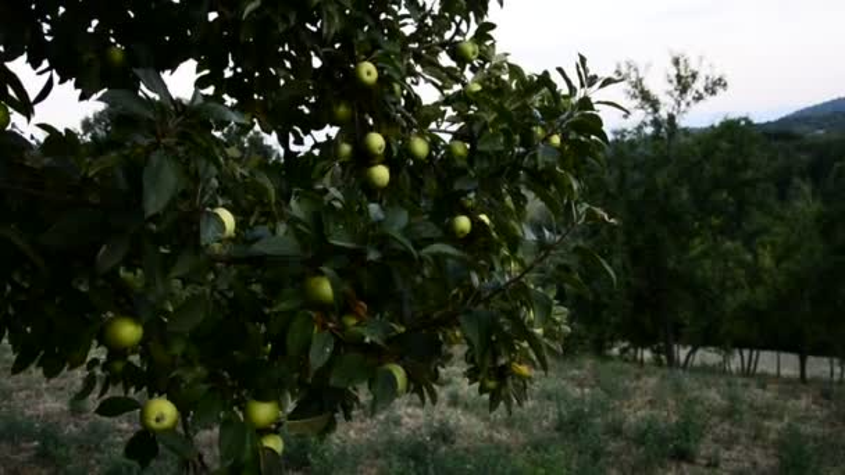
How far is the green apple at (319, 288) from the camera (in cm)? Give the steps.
Edges: (319, 275), (319, 305)
Physical span ≈ 5.1 cm
Span in pixels = 305 - 275 = 30 px
Focal length ≈ 790 px
Depth = focal length * physical span / span in pixels = 790 * 5.1 / 30 = 134.3 cm
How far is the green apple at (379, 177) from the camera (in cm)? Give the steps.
Edges: (378, 163), (378, 188)
Physical span ≈ 6.2 cm
Span in pixels = 188 - 163 = 25 px
Depth = focal length * physical span / span in pixels = 790 * 6.2 / 25 = 195.9 cm
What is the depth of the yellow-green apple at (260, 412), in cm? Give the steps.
Edges: (244, 413), (281, 413)
Physical span ≈ 6.7 cm
Span in pixels = 281 - 244 = 37 px
Depth = focal length * physical span / span in pixels = 790 * 6.7 / 37 = 143.1 cm
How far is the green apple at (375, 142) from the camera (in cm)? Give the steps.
Edges: (375, 131), (375, 157)
Physical span ≈ 6.3 cm
Span in pixels = 157 - 131 = 26 px
Depth = focal length * physical span / span in pixels = 790 * 6.3 / 26 = 191.4 cm
